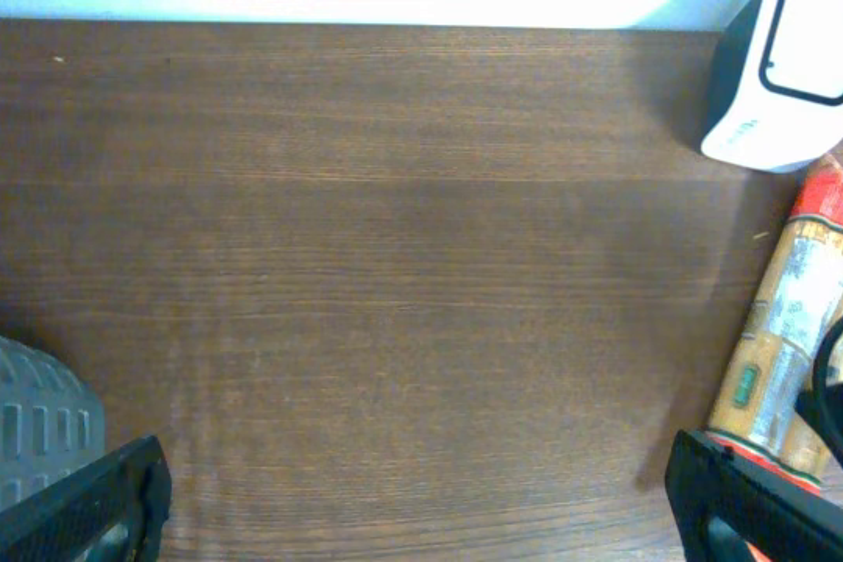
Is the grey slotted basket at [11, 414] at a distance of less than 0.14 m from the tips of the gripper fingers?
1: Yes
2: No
2
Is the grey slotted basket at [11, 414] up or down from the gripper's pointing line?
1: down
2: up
1
